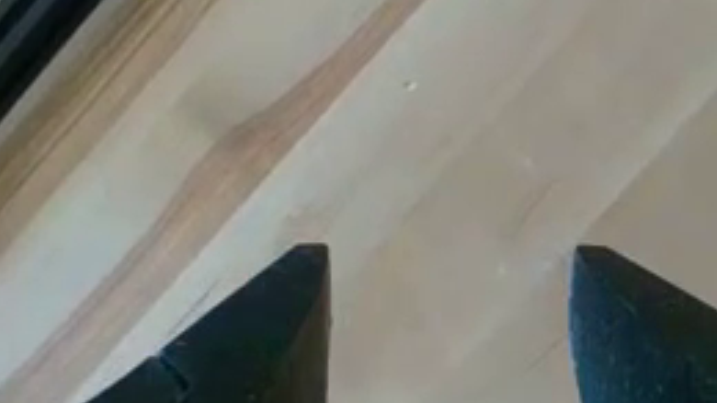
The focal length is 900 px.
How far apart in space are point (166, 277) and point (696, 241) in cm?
17.3

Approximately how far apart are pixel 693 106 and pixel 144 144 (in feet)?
0.604

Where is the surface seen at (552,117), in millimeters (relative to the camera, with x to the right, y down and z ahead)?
(60, -26, 275)

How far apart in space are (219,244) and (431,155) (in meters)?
0.079

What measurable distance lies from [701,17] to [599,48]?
0.031 m

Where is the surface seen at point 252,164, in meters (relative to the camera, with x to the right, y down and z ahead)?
(-0.036, -0.013, 0.304)

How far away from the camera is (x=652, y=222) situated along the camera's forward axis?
0.864 ft

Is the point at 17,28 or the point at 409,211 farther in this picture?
the point at 17,28

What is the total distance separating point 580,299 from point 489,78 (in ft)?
0.620

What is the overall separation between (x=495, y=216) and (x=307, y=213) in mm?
62

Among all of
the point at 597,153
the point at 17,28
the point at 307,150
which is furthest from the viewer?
the point at 17,28

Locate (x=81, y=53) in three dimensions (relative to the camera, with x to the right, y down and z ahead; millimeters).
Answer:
(-102, -55, 329)

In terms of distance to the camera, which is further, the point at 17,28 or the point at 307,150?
the point at 17,28

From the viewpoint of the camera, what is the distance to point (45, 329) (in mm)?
324

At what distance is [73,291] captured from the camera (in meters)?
0.322

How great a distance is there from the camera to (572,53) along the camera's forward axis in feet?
0.900

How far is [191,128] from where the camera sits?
313 mm

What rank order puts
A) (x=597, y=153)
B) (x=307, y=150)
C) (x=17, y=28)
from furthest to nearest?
(x=17, y=28), (x=307, y=150), (x=597, y=153)

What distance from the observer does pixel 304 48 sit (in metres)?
0.302

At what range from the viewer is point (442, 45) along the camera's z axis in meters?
0.287

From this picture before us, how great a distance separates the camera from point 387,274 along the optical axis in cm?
28.7

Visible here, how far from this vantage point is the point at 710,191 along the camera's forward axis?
0.849ft

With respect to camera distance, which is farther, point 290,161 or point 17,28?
point 17,28
